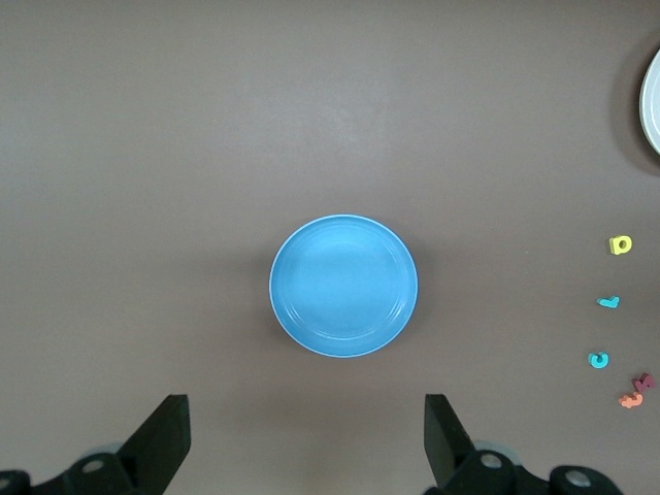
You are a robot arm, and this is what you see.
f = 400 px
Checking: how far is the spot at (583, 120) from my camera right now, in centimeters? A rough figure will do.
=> 52 cm
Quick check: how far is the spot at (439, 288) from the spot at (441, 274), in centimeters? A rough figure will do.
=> 2 cm
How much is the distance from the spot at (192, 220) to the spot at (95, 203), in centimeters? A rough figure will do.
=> 13 cm
